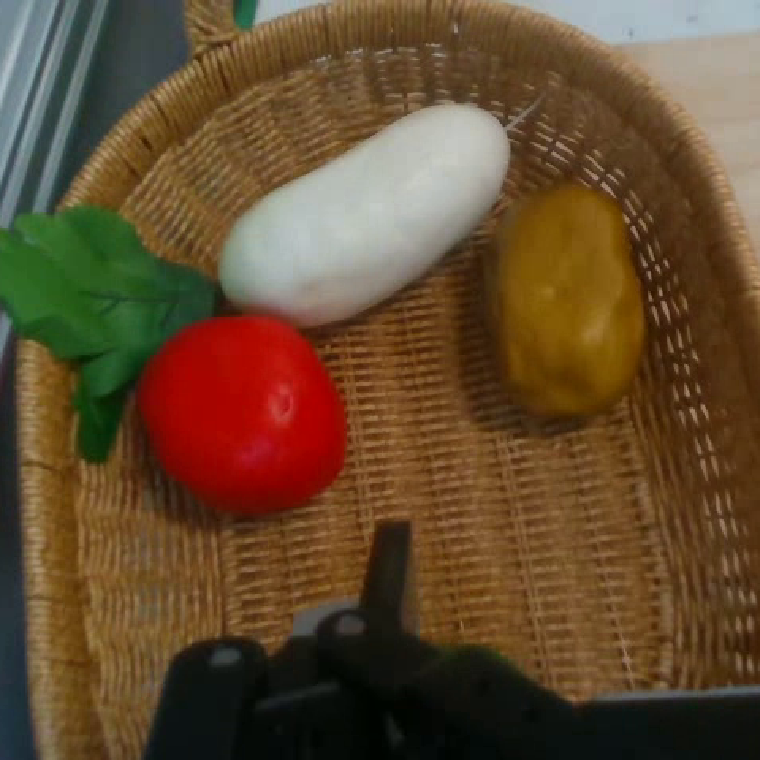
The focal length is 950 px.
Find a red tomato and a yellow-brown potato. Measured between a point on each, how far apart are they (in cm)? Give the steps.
Red tomato: at (239, 399), depth: about 33.1 cm
Yellow-brown potato: at (562, 281), depth: about 35.0 cm
Difference across the image: about 12.2 cm
Depth difference = 35.0 - 33.1 = 1.9 cm
Total distance = sqrt(difference across the image^2 + depth difference^2) = sqrt(12.2^2 + 1.9^2) = 12.3 cm
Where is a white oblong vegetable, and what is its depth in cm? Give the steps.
Pixel: (338, 238)
Opposite edges: (231, 300), (508, 143)
Size in pixels = sqrt((508 - 231)^2 + (300 - 143)^2) = 318 px
True size: about 12.7 cm
Distance = focal length * true size / size in pixels = 950 * 12.7 / 318 = 37.9 cm
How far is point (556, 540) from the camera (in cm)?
37.4
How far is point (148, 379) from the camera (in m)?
0.34
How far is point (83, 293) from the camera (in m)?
0.35
